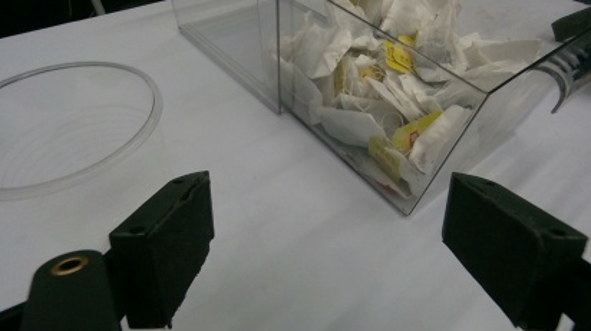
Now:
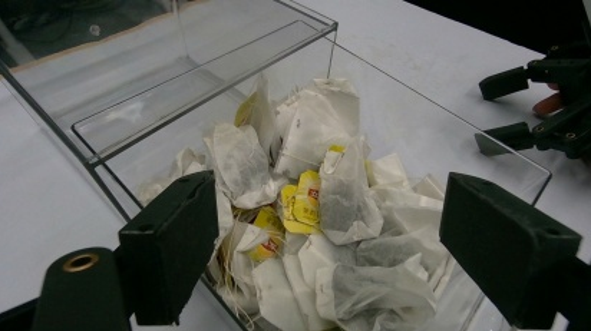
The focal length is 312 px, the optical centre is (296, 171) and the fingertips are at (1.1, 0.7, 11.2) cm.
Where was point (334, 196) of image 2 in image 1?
[429, 42]
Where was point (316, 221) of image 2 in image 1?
[410, 65]
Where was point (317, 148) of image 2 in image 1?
[412, 22]
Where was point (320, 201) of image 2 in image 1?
[416, 46]
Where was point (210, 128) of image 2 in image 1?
out of view
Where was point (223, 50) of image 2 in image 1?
out of view
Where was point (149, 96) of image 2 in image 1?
out of view
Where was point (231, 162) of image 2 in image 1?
[345, 21]
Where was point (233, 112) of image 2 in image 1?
out of view
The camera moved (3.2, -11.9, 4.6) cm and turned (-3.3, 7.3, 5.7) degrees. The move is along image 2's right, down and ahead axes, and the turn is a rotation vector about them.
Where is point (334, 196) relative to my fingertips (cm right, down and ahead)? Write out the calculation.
Same point in image 1: (429, 42)
Lens distortion: small
Without the rotation = (429, 42) rotated by (3.3, -7.3, -5.7) degrees = (373, 16)
Parallax in y = 16 - 196 = -180 px
Pixels from centre = 16 - 171 = -155 px
Depth = (focal length × move down - pixels from centre × move ahead) / parallax = (312 × (-11.9) - (-155) × 4.6) / (-180) = (-3712.8 - (-713)) / (-180) = -2999.8 / (-180) = 16.7 cm
Right of the camera = (x - centre x) × depth / focal length = (334 - 296) × 16.7 / 312 = 2.0 cm
Down from the camera = (y - centre y) × depth / focal length = (196 - 171) × 16.7 / 312 = 1.3 cm
From the fingertips = (right, down, depth) - fingertips = (2.0, 1.3, 16.7) - (1.1, 0.7, 11.2) = (0.9, 0.6, 5.5) cm
Is that point where the fingertips would close? no
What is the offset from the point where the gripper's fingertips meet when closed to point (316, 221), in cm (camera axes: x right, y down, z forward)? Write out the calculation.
Same point in image 1: (410, 65)
Lens distortion: small
Without the rotation = (410, 65) rotated by (3.3, -7.3, -5.7) degrees = (357, 40)
Parallax in y = 40 - 221 = -181 px
Pixels from centre = 40 - 171 = -131 px
Depth = (focal length × move down - pixels from centre × move ahead) / parallax = (312 × (-11.9) - (-131) × 4.6) / (-181) = (-3712.8 - (-602.6)) / (-181) = -3110.2 / (-181) = 17.2 cm
Right of the camera = (x - centre x) × depth / focal length = (316 - 296) × 17.2 / 312 = 1.1 cm
Down from the camera = (y - centre y) × depth / focal length = (221 - 171) × 17.2 / 312 = 2.8 cm
From the fingertips = (right, down, depth) - fingertips = (1.1, 2.8, 17.2) - (1.1, 0.7, 11.2) = (0.0, 2.1, 6.0) cm
Is that point where the fingertips would close? no
